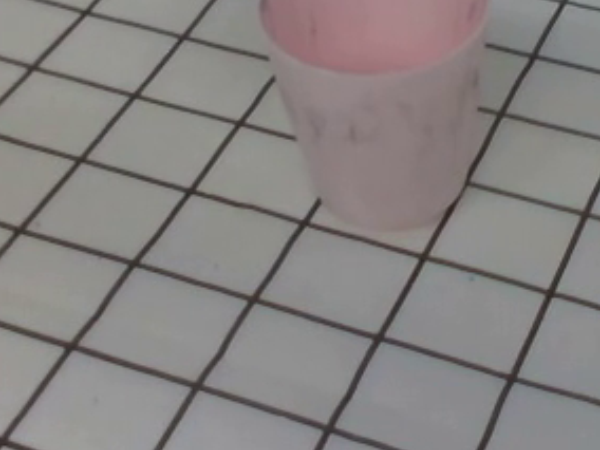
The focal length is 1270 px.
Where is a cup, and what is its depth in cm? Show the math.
Pixel: (375, 89)
Edges: (284, 102), (481, 63)
Size in pixels = sqrt((481 - 284)^2 + (102 - 63)^2) = 201 px
True size ≈ 7.0 cm
Depth = focal length * true size / size in pixels = 1270 * 7.0 / 201 = 44.2 cm
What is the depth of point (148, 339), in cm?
45.3
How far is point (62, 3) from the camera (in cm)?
57.5
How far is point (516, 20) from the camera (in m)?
0.564
